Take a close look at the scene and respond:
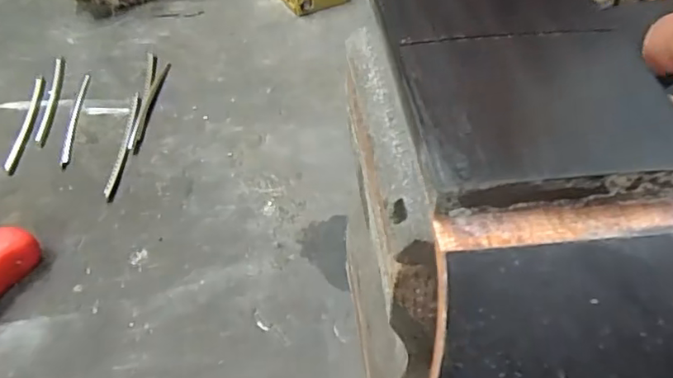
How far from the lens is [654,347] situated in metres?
0.07

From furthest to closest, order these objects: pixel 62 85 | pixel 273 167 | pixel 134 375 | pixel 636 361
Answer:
pixel 62 85
pixel 273 167
pixel 134 375
pixel 636 361

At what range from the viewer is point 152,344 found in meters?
0.19

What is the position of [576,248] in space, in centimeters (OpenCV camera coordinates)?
(3.4, 0.8, 7.8)

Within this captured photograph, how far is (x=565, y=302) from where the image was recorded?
0.246ft

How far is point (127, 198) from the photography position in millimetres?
236

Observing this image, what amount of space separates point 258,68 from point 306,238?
118 mm

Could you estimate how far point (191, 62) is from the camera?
0.991ft

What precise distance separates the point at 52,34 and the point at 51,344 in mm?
207

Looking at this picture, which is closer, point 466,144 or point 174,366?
point 466,144

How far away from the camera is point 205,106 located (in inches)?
10.86

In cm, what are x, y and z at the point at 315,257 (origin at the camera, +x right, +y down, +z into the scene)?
(-0.8, 2.6, 21.3)

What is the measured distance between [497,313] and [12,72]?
1.010ft

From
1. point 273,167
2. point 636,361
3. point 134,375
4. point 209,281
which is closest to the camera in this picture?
point 636,361

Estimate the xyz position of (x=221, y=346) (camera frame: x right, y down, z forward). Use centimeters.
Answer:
(-3.9, 5.4, 18.8)

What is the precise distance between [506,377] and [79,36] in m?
0.32

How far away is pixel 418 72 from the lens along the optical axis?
0.10m

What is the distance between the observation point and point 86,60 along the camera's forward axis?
303 millimetres

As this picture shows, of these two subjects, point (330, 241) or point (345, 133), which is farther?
point (345, 133)

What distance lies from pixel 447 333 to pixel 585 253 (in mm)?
23

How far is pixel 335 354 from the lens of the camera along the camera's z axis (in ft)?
0.61

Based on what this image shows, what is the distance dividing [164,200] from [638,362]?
199 millimetres

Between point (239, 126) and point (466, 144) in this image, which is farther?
point (239, 126)
